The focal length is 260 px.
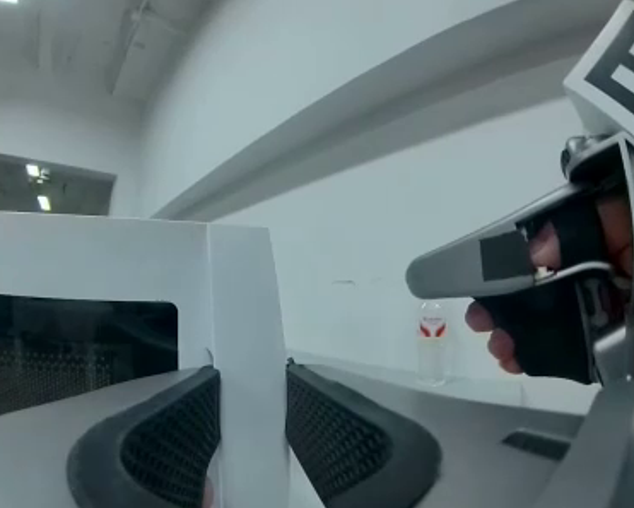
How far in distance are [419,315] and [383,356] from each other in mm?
189

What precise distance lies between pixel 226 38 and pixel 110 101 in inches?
77.43

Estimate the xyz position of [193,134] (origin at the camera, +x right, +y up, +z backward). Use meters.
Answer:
(-0.643, 0.657, -1.203)

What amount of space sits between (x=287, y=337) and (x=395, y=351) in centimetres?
39.0

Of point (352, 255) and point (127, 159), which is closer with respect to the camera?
point (352, 255)

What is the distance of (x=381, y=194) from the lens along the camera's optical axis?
721 millimetres

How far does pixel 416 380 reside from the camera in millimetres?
568

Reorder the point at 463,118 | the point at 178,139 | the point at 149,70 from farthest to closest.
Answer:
the point at 149,70, the point at 178,139, the point at 463,118

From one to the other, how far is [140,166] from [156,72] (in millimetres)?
982

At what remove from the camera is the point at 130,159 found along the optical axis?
213.0cm

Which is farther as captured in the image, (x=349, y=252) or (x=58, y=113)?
(x=58, y=113)

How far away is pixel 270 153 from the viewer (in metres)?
0.932

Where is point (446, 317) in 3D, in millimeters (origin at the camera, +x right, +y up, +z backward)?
(304, -145, -593)

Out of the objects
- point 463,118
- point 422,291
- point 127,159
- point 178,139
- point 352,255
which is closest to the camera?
point 422,291

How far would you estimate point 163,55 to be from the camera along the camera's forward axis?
1.682 meters

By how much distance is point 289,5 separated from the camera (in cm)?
77.1

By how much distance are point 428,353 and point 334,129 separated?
69.7cm

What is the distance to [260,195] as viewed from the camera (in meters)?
1.053

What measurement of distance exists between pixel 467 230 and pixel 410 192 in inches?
6.68

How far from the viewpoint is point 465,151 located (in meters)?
0.586

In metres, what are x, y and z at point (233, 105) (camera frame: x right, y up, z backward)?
(-0.335, 0.644, -0.966)

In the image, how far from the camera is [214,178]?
1107 mm

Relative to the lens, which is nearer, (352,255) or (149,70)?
(352,255)
